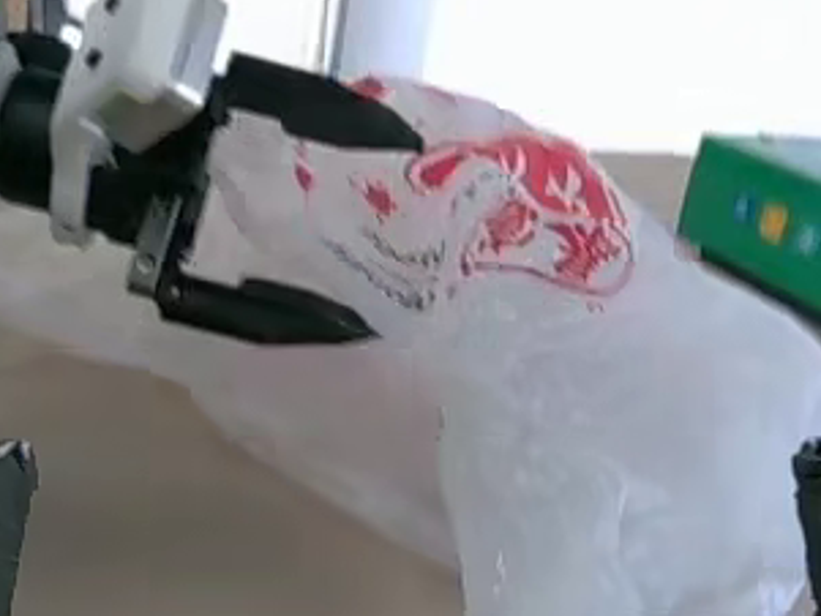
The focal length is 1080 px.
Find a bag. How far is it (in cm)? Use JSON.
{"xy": [576, 412], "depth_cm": 32.0}
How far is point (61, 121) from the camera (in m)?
0.322
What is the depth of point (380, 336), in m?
0.345
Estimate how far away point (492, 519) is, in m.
0.308
